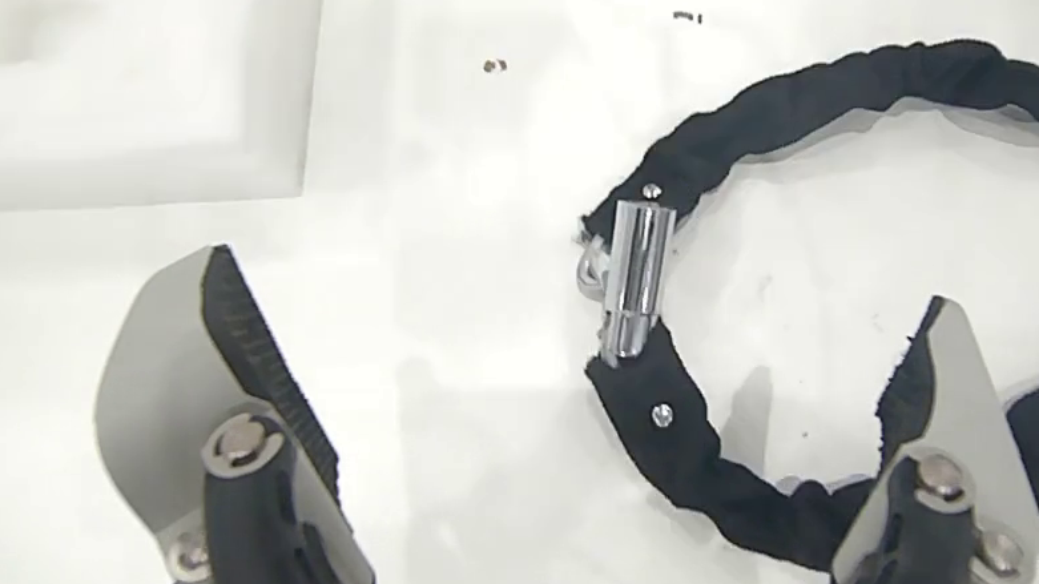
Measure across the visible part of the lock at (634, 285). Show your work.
Real span: about 5.0 cm
Endpoints: (622, 360), (648, 201)
Apparent span = sqrt((648 - 622)^2 + (360 - 201)^2) = 161 px
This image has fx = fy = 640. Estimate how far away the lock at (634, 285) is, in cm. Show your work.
Distance = focal length * real span / apparent span = 640 * 5.0 / 161 = 19.9 cm
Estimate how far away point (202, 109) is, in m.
0.212
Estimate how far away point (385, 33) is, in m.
0.260
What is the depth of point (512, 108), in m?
0.249
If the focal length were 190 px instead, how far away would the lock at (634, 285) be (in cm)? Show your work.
Distance = focal length * real span / apparent span = 190 * 5.0 / 161 = 5.9 cm
